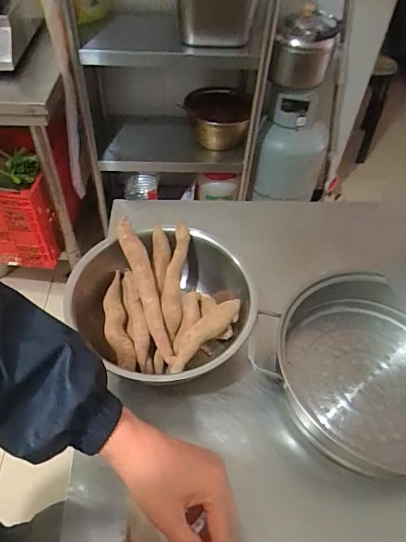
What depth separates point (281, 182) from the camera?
153.6cm

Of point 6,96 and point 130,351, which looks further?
point 6,96

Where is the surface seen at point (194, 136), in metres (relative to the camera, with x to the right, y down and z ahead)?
(-0.029, -0.475, 1.452)

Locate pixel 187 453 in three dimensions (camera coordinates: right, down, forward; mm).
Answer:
(-13, 149, 328)

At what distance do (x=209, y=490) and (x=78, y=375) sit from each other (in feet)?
0.452

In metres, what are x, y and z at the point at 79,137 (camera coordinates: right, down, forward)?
(-0.395, -0.426, 1.306)

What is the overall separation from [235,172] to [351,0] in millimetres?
585

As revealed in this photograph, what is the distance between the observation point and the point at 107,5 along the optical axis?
137.9 cm

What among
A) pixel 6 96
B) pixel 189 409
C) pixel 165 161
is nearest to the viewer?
pixel 189 409

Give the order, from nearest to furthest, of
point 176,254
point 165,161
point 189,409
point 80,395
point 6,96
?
point 80,395 → point 189,409 → point 176,254 → point 6,96 → point 165,161

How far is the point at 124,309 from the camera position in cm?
55.1

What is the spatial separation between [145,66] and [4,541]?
1.259 metres

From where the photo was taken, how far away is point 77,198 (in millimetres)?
1516

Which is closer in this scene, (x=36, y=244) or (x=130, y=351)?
(x=130, y=351)

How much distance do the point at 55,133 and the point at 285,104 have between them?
0.761 m

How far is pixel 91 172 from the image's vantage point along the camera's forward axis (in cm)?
144.0

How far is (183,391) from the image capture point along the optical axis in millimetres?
518

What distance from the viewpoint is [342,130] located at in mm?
1497

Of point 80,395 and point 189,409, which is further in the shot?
point 189,409

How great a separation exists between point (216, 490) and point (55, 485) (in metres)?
1.020

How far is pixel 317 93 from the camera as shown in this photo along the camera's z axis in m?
1.340

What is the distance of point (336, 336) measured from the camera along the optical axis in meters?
0.595

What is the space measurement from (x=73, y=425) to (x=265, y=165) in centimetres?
137.2
